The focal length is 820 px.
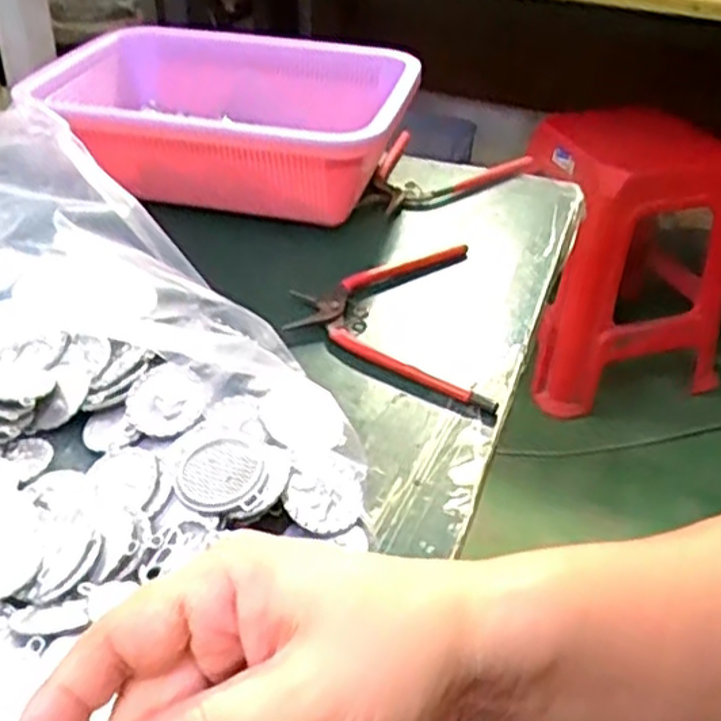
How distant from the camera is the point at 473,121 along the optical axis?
185.7 cm

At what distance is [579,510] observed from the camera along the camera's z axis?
138.5 centimetres

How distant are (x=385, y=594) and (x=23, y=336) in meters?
0.28

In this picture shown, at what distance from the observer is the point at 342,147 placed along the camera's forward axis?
1.723ft

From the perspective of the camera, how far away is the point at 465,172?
0.67m

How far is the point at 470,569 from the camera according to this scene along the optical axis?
0.25 m

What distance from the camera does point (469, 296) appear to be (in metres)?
0.75

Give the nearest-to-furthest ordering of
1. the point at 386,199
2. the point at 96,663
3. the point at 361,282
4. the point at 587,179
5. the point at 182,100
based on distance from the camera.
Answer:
the point at 96,663, the point at 361,282, the point at 386,199, the point at 182,100, the point at 587,179

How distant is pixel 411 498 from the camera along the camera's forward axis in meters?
0.38

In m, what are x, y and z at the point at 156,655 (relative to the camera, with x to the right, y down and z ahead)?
(-0.055, 0.079, 0.224)

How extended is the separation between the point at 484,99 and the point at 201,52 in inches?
46.27

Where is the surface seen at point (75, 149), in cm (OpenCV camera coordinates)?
(-17.2, -12.7, 49.8)

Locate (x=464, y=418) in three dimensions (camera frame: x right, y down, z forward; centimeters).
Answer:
(5.4, 3.0, 42.6)

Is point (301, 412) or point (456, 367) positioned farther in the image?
point (456, 367)

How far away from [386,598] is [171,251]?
0.30m

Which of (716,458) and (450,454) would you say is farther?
(716,458)

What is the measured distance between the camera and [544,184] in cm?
64.8

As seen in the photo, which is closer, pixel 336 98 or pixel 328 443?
pixel 328 443

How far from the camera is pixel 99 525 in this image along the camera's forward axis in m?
0.34

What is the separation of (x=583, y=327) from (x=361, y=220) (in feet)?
3.06

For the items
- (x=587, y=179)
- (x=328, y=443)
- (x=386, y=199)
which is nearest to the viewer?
(x=328, y=443)

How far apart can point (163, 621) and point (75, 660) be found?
0.03 metres

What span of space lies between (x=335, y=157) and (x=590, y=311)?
984 mm
